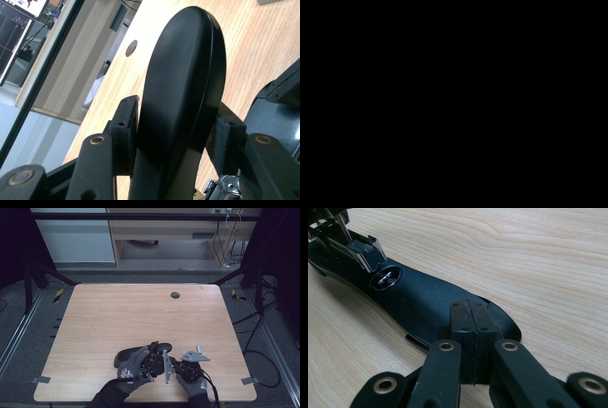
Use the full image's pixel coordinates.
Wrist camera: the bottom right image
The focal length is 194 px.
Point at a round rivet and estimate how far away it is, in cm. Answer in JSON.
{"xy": [385, 278], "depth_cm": 15.3}
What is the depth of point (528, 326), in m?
0.124
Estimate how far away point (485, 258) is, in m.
0.173
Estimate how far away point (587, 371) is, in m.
0.103
